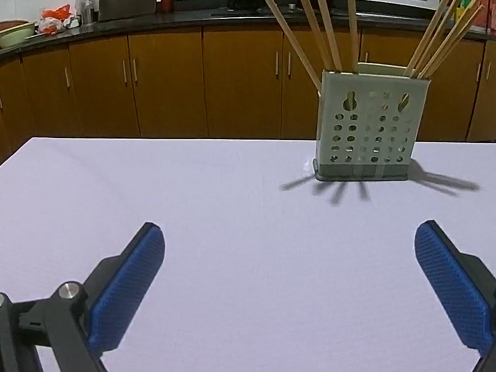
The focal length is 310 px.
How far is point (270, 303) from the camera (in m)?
0.234
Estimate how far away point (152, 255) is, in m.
0.098
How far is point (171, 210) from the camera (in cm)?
33.7
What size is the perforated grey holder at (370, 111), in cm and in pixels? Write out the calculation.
Real size ~ 15.9 cm
Opposite edges: (366, 180), (376, 64)
Size in pixels = sqrt((376 - 366)**2 + (180 - 64)**2) = 116 px
